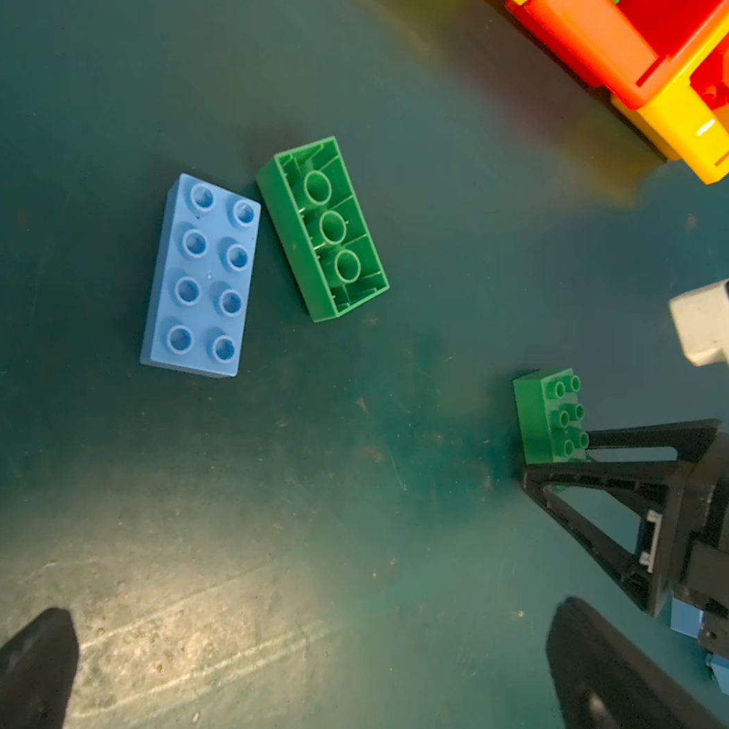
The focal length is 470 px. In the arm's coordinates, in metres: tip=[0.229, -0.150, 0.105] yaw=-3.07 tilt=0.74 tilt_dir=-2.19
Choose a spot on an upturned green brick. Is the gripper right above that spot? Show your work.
Upturned green brick: pixel (324, 230)
Where the gripper would land: (169, 516)
Gap right in the picture ≈ 0.059 m
Gap up in the picture ≈ 0.108 m
Picture right, in the arm's axes = (cos(yaw), sin(yaw)) = (cos(-3.07), sin(-3.07)) = (-0.997, -0.072)
Picture up, in the arm's axes = (-sin(yaw), cos(yaw)) = (0.072, -0.997)
Move = gap right × picture right + gap up × picture up = 0.059 × (-0.997, -0.072) + 0.108 × (0.072, -0.997) = (-0.051, -0.112) m
Target = tip + move = (0.229, -0.150) + (-0.051, -0.112) = (0.178, -0.262) m
Distance to move = √((-0.051)² + (-0.112)²) = 0.123 m
Lined up (within 0.02 m)? 0.123 ≥ 0.02, so no
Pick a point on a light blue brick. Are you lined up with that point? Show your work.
Light blue brick: pixel (202, 274)
Where the gripper would land: (169, 516)
Gap right in the picture ≈ 0.004 m
Gap up in the picture ≈ 0.083 m
Picture right, in the arm's axes = (cos(yaw), sin(yaw)) = (cos(-3.07), sin(-3.07)) = (-0.997, -0.072)
Picture up, in the arm's axes = (-sin(yaw), cos(yaw)) = (0.072, -0.997)
Move = gap right × picture right + gap up × picture up = 0.004 × (-0.997, -0.072) + 0.083 × (0.072, -0.997) = (0.002, -0.083) m
Target = tip + move = (0.229, -0.150) + (0.002, -0.083) = (0.231, -0.233) m
Distance to move = √(0.002² + (-0.083)²) = 0.083 m
Lined up (within 0.02 m)? 0.083 ≥ 0.02, so no
